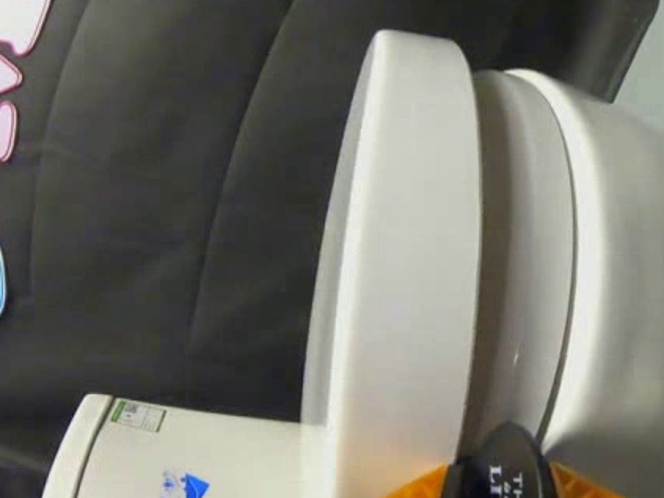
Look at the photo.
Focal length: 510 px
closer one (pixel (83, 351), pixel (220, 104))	pixel (220, 104)
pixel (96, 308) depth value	90.8 cm
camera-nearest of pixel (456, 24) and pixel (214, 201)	pixel (456, 24)
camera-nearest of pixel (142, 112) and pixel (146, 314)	pixel (142, 112)
